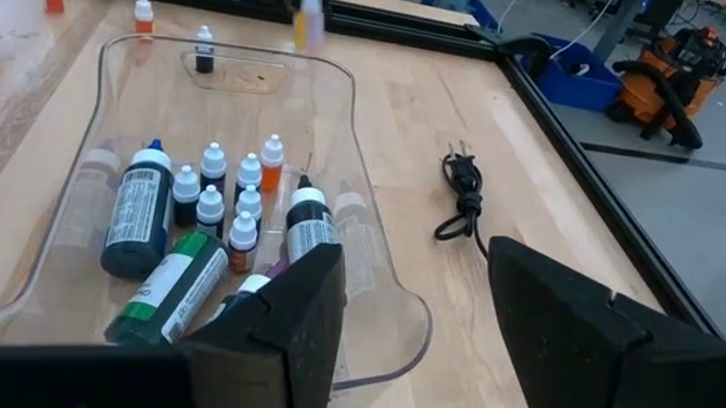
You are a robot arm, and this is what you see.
How far ahead along the tool axis is the dark food coloring bottle at pixel (132, 252) from the TCP?
A: 14 cm
B: 6 cm
A
The dark food coloring bottle at pixel (132, 252) is on the left or the right of the end effector?
A: left
B: right
A
